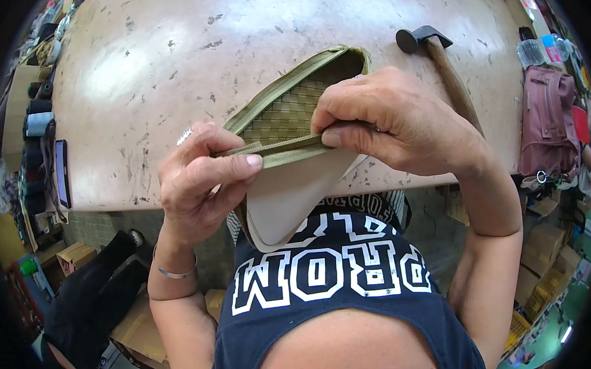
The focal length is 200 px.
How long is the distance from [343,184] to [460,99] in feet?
0.658

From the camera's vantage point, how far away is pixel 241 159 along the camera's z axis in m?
0.118

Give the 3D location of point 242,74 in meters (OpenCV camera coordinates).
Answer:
(-0.063, -0.130, 0.210)

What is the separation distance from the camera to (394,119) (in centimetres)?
8.8

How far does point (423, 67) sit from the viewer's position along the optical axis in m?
0.198

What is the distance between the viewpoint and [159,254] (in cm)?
17.5

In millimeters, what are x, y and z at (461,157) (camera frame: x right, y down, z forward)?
(96, -16, 88)

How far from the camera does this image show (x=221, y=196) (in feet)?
0.426

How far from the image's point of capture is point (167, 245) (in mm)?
159

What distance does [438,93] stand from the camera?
8.02 inches

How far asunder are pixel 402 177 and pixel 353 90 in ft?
0.567

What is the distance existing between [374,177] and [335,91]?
0.505ft

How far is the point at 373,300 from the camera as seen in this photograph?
0.157 m

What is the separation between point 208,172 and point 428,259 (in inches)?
58.62

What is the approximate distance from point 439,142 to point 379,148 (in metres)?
0.036

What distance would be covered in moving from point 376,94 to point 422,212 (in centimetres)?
119.3

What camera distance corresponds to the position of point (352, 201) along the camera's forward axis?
0.307m

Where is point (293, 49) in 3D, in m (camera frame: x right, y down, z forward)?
(-0.003, -0.160, 0.202)
